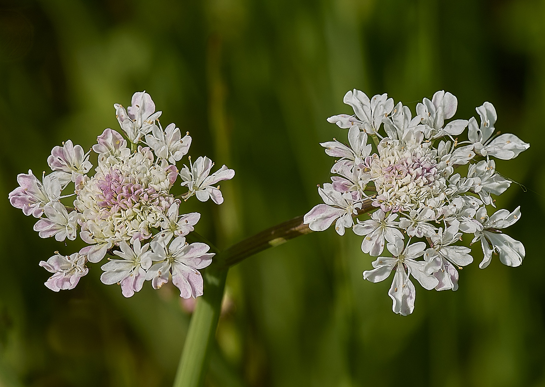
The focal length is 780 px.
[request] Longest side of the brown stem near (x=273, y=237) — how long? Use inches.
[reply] Probably 0.7 inches.
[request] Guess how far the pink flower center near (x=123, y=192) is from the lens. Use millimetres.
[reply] Roughly 90 millimetres.
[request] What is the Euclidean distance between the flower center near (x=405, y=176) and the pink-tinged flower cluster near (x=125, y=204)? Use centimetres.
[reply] Looks like 3.3 centimetres.
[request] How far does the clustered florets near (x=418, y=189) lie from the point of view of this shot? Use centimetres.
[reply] That's 9.2 centimetres.
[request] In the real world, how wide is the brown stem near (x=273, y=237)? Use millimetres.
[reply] That'd be about 2 millimetres.
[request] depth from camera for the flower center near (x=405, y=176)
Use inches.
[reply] Depth: 3.6 inches.
